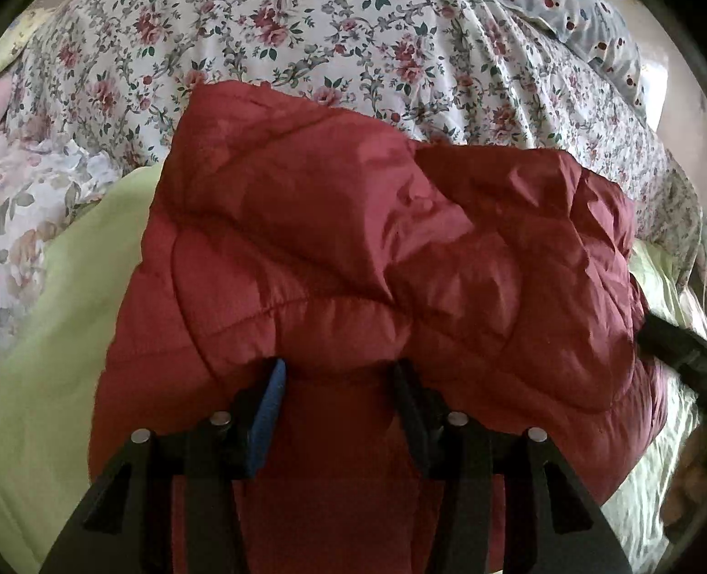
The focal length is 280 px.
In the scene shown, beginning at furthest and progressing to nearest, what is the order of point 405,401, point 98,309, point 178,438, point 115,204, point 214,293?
point 115,204
point 98,309
point 214,293
point 405,401
point 178,438

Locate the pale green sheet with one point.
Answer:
[54,336]

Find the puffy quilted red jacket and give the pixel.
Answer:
(373, 268)

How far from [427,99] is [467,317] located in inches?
10.44

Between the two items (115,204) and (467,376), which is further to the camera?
(115,204)

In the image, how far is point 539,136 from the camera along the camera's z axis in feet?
0.934

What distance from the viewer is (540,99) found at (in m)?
0.243

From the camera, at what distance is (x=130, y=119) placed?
20.9 centimetres

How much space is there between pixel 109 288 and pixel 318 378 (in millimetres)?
208

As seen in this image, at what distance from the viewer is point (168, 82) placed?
196 mm

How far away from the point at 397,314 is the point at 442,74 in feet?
0.927

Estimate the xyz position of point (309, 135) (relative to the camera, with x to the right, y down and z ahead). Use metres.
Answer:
(-0.020, -0.073, 0.120)

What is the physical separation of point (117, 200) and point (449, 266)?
324mm

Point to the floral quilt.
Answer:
(350, 49)

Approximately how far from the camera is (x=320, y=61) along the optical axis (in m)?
0.216

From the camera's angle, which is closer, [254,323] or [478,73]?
[254,323]

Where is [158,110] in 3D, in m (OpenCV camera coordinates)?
(-0.219, -0.206, 0.216)

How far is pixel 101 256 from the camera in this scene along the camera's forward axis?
18.6 centimetres

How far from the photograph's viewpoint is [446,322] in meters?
0.118

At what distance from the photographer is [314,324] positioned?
114mm
